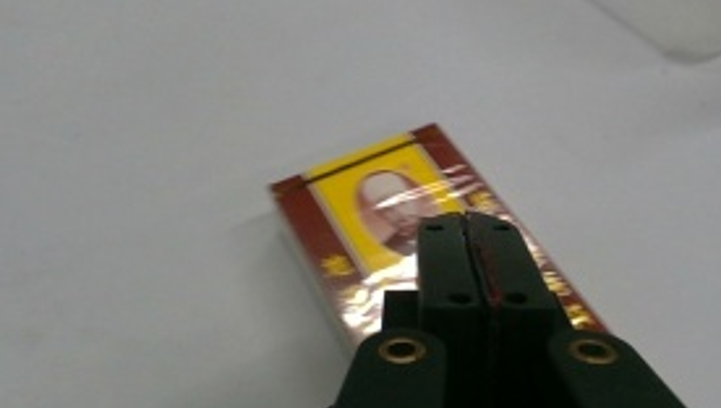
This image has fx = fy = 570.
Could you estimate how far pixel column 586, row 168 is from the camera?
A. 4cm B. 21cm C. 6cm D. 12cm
B.
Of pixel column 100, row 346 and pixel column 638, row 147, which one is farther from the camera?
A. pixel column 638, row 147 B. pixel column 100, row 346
A.
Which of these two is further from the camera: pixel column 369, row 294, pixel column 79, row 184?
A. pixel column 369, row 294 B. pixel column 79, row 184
B.
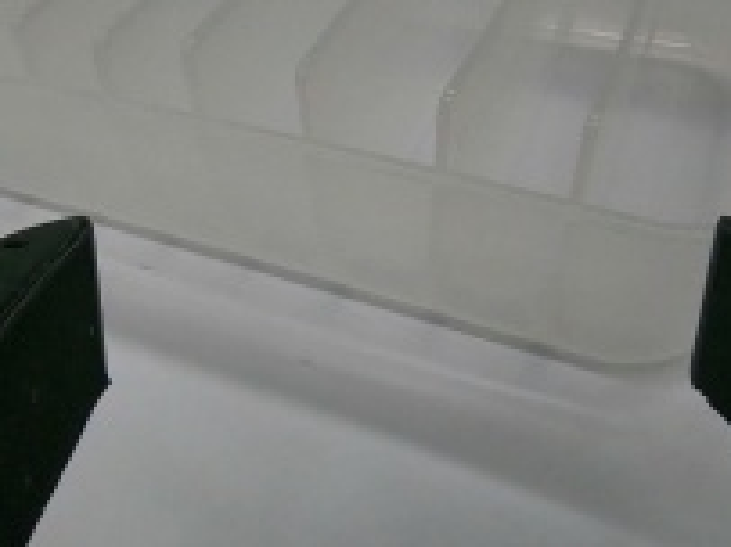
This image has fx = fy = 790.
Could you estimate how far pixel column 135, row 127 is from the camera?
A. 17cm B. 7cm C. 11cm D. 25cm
A.
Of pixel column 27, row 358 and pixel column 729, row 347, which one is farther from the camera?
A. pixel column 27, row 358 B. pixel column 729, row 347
B.
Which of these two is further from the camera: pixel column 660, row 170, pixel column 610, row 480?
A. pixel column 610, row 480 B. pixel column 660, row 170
B.
